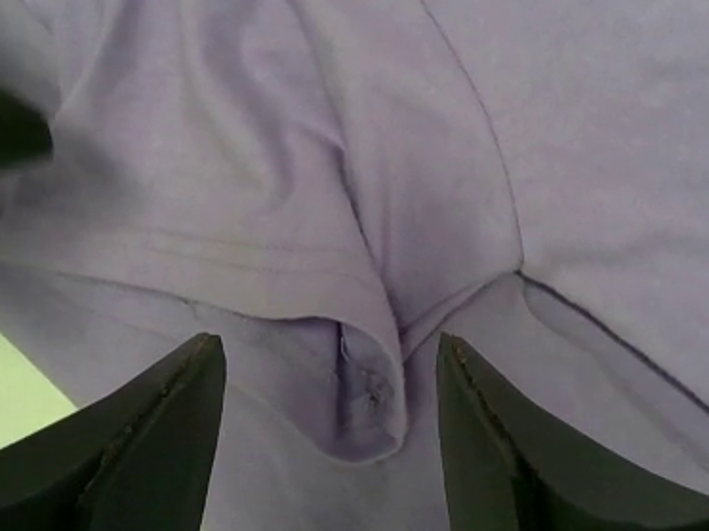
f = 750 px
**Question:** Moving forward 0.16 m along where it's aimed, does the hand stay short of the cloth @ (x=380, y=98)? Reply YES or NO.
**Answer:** NO.

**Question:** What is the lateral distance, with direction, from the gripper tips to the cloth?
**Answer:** Right by 0.012 m.

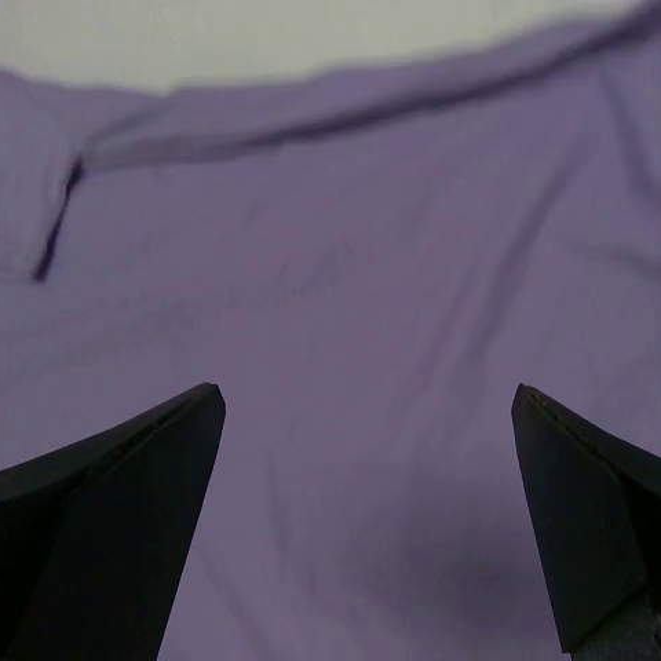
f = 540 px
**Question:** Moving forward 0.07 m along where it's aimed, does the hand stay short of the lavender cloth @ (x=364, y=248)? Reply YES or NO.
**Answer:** YES.

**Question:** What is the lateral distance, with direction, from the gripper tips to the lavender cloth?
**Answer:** Left by 0.010 m.

